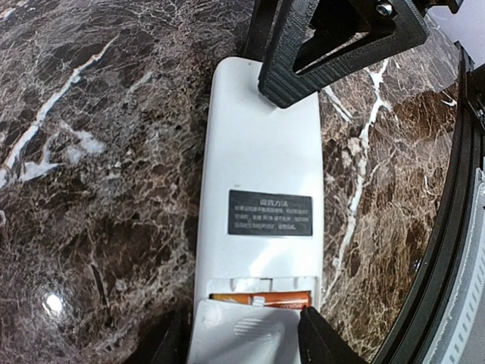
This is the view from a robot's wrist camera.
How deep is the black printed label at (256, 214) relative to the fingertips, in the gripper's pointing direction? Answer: 0.9 inches
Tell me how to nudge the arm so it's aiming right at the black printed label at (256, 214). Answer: right by 0.2 inches, up by 1.4 inches
